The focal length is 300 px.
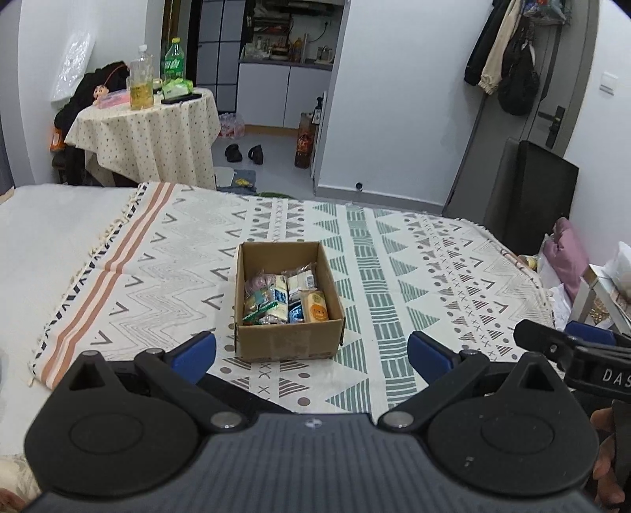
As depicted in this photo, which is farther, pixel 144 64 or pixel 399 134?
pixel 399 134

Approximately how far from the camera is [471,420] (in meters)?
0.054

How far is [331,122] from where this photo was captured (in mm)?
1565

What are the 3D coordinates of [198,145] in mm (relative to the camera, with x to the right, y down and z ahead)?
(-426, -441, 984)

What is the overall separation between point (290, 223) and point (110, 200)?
0.582 m

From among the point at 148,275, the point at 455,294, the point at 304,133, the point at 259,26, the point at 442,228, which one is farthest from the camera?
the point at 259,26

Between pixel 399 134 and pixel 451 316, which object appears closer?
pixel 451 316

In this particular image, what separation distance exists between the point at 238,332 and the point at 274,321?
87mm

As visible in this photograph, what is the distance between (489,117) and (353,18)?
971mm

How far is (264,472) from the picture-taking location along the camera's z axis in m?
0.044

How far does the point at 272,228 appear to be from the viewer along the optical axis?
2.484ft

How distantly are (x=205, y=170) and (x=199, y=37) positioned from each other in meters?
2.636

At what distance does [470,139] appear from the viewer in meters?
1.579

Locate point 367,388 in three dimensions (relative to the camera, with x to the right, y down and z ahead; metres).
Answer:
(0.088, 0.201, 0.433)

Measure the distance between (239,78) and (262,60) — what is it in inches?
11.24

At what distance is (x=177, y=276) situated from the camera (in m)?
0.573

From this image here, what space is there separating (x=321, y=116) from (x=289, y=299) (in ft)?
5.302

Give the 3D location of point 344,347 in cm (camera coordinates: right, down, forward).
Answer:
(5.7, 14.6, 49.1)

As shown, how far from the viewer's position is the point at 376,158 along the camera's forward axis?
1710 mm

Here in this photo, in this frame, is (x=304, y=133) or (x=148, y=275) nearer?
(x=148, y=275)

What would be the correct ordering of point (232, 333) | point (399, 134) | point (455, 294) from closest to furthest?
1. point (232, 333)
2. point (455, 294)
3. point (399, 134)

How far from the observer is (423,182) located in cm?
181.5

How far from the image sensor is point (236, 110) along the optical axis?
256.9cm
